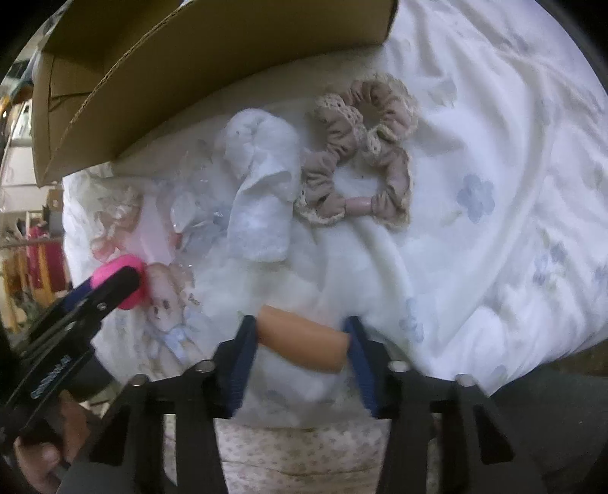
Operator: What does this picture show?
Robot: A gripper holds a small tan object above a white floral cloth with several small items and a cardboard box on it.
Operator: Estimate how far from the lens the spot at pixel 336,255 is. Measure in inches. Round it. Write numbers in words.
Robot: four inches
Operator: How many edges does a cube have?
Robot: A cube has 12 edges.
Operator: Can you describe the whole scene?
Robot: A black gripper with blue inner pads is holding a tan object over a white cloth printed with pale blue flowers. On the cloth are a rolled white item, beige scrunchies with lacy edges, and some clear plastic near printed baby-like figures. A cardboard box sits at the top, and a hand is visible at the lower left near another black device with a bright pink part.
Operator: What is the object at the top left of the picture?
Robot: It is an open cardboard box.
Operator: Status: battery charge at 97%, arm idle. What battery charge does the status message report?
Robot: The battery charge is reported as 97%.
